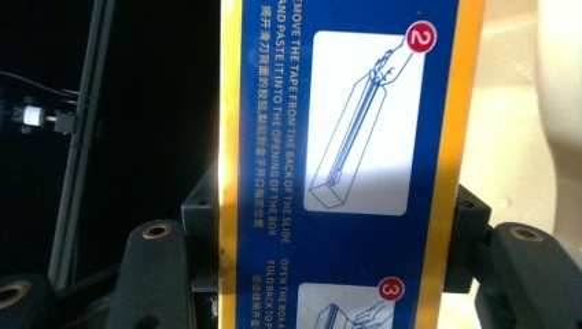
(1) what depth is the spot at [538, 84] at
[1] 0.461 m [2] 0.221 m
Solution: [2]
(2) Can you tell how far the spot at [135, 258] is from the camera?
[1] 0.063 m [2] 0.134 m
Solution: [1]
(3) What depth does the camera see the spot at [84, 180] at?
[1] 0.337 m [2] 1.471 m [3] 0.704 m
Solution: [3]
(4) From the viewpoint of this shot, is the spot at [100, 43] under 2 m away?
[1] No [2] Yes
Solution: [2]
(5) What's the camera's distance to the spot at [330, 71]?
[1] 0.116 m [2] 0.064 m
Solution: [2]
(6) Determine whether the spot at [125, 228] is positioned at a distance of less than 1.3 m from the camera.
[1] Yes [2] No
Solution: [1]
